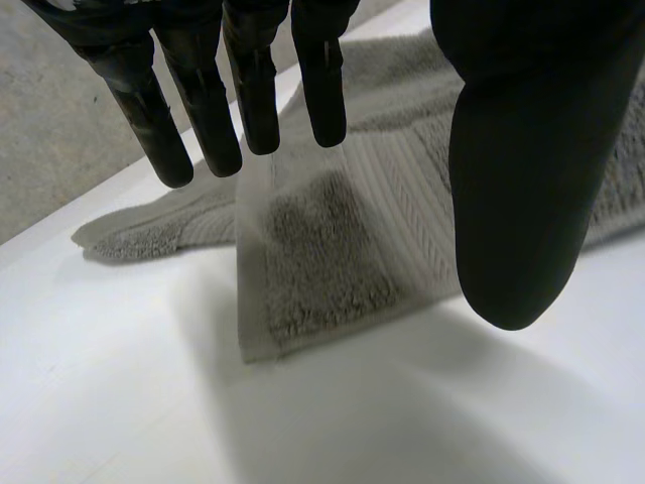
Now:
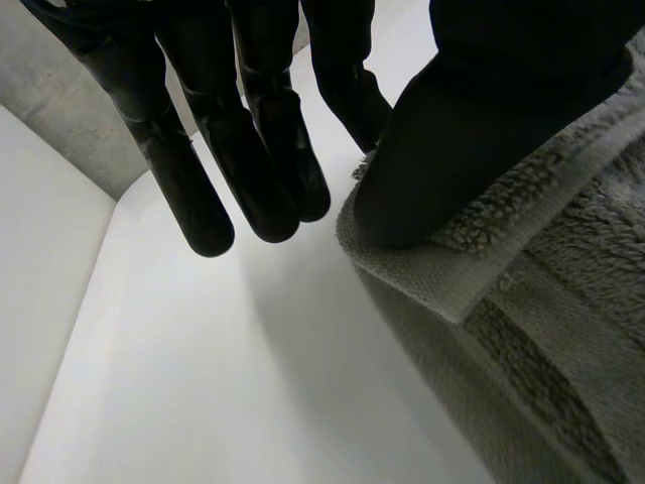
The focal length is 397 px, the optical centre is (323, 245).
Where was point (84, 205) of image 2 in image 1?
out of view
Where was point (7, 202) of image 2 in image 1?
out of view
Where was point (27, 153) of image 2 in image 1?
out of view
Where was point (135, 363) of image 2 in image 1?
out of view
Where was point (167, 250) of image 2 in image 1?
out of view
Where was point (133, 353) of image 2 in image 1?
out of view
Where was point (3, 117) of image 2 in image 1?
out of view
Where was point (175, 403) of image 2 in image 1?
out of view
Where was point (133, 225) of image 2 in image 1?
out of view
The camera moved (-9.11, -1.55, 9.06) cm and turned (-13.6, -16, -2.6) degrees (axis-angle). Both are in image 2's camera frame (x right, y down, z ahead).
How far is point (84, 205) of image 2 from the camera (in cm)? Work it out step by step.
Same point in image 1: out of view, so can't triangulate
Depth by eye ≈ 47.1 cm
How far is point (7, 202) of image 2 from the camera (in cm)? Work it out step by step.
Same point in image 1: out of view, so can't triangulate
Depth by eye ≈ 36.7 cm
